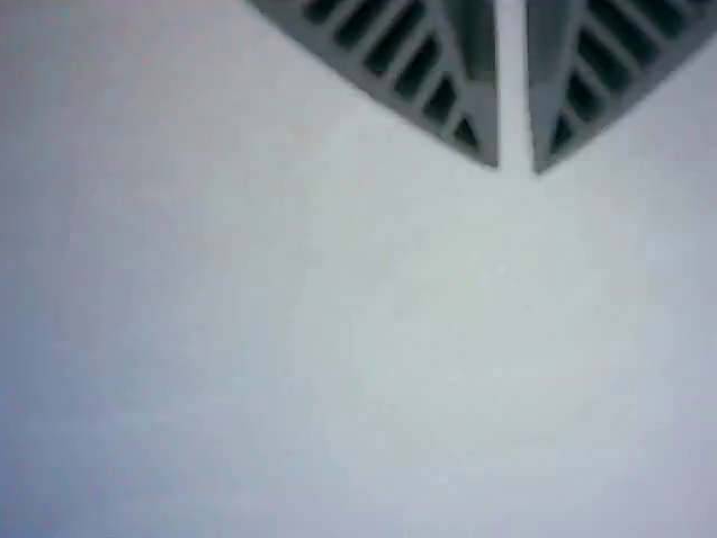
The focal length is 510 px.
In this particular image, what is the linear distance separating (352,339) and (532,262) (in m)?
0.073

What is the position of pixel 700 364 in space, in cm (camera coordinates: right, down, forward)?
(11.8, 3.3, 18.0)

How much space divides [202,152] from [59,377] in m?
0.097

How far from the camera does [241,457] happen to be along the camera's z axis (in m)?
0.159

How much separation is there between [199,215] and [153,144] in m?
0.039

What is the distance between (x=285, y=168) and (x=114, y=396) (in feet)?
0.336

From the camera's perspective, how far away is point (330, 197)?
198mm

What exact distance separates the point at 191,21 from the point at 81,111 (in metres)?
0.064

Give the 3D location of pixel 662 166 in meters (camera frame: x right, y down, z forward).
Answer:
(0.124, -0.042, 0.213)

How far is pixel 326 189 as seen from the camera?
0.200 m

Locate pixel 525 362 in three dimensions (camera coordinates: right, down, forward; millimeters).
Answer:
(57, 32, 177)

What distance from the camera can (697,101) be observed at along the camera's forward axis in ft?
0.746

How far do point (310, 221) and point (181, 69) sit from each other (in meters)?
0.093

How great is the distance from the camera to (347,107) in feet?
0.707

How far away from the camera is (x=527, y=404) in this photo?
0.171 m

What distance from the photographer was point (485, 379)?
17.4 centimetres

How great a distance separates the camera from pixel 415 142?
0.210m

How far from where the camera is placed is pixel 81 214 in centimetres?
18.9
